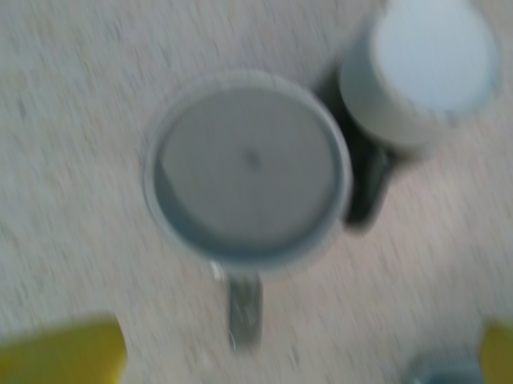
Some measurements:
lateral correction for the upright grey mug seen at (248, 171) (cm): left: 2
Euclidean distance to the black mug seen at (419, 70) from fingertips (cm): 13
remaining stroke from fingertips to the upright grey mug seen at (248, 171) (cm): 5
